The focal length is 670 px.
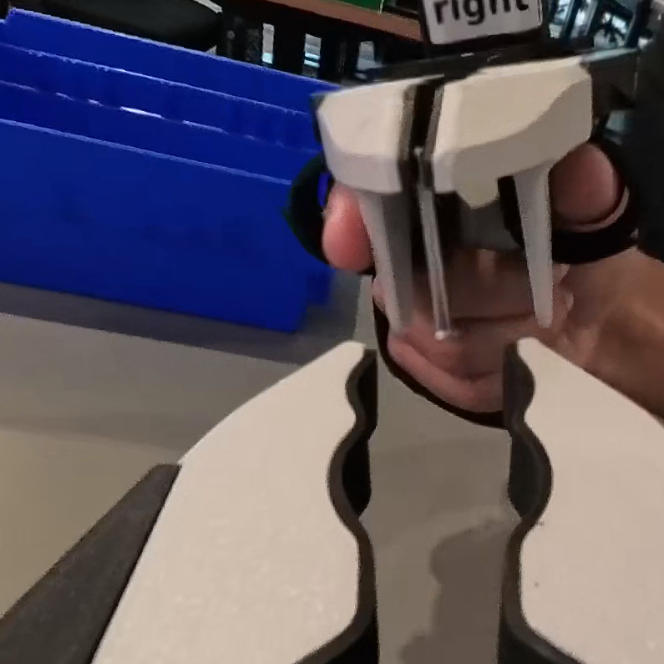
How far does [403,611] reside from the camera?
0.27 meters

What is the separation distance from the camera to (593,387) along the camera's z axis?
10.4 cm

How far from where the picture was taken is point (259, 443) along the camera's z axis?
3.93 inches

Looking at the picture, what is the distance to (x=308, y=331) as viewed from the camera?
1.450 feet

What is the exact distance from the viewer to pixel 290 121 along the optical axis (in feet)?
1.82

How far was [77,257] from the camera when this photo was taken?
1.378 feet

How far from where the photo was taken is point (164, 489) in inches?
3.65

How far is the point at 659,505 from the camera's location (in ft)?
0.26

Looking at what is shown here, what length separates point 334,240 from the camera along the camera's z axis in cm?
18.1
